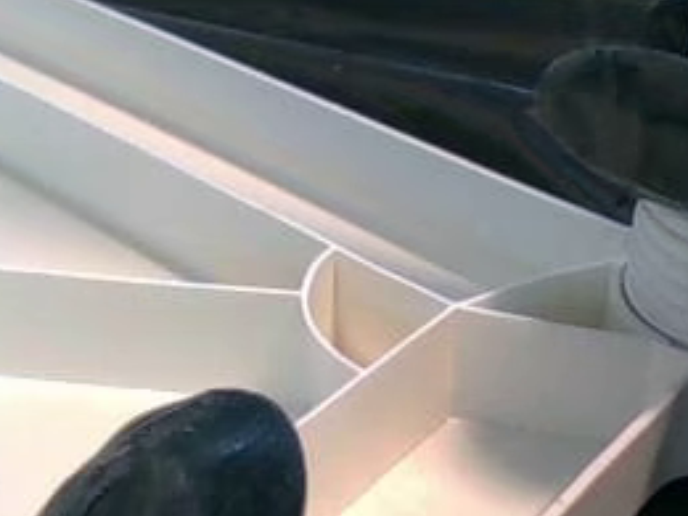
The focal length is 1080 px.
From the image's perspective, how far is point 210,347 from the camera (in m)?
0.238

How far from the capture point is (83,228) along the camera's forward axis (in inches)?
11.90

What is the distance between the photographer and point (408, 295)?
0.771 feet

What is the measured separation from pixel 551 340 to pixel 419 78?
176 mm

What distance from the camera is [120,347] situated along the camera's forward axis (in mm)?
241

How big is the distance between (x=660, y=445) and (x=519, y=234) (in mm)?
70

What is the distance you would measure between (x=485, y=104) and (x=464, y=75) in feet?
0.088

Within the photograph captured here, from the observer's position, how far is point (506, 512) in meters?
0.208

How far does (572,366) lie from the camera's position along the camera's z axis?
21.8 centimetres

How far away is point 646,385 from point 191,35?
0.241m

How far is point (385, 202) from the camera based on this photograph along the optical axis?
289 millimetres

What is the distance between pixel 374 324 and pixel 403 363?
0.030 m

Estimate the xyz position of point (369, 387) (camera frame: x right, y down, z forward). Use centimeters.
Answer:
(0.5, 2.5, 20.7)

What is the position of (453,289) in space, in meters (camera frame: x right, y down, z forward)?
(0.028, 0.008, 0.273)

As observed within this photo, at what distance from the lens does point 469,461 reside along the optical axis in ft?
0.721

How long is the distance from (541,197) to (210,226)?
0.269ft

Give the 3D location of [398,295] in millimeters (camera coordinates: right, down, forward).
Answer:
(12, 8, 237)

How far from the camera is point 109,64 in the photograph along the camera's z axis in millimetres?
356
